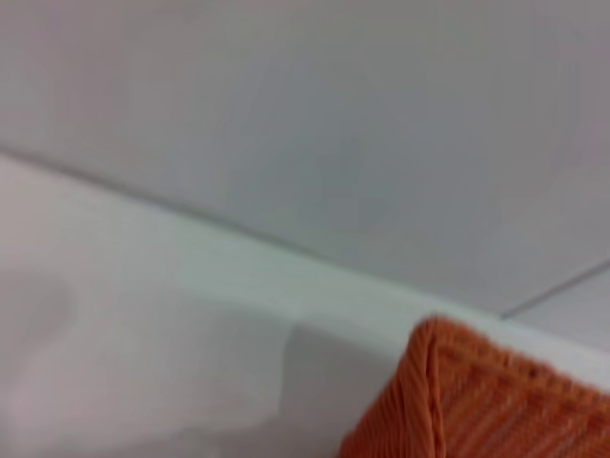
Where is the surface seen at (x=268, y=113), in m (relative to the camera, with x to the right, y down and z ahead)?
(-0.016, -0.062, 0.306)

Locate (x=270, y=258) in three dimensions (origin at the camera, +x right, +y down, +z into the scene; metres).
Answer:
(-0.020, 0.018, 0.401)

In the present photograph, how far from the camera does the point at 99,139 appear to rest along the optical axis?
1.083 feet

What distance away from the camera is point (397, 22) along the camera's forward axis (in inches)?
10.12

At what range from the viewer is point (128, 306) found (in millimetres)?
331

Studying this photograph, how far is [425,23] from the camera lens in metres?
0.256

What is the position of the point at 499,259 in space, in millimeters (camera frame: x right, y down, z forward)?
(151, 21, 438)

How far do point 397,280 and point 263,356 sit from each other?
141mm

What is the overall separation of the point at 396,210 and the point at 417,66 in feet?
0.407

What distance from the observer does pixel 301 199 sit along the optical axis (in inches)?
14.65

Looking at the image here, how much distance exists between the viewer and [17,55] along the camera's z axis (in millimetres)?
286

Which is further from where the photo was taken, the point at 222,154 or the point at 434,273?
the point at 434,273

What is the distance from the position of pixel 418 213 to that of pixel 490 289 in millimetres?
132

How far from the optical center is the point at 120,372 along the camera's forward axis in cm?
31.2

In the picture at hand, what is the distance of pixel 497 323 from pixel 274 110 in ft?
1.028

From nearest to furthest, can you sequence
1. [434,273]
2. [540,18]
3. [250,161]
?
[540,18]
[250,161]
[434,273]

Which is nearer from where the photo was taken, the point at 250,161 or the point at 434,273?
the point at 250,161

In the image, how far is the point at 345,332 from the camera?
40.0 cm

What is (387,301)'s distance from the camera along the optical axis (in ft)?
1.436

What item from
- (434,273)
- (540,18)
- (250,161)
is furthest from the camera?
(434,273)

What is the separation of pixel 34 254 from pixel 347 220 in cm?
19.3

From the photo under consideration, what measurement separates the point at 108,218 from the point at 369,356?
0.195m
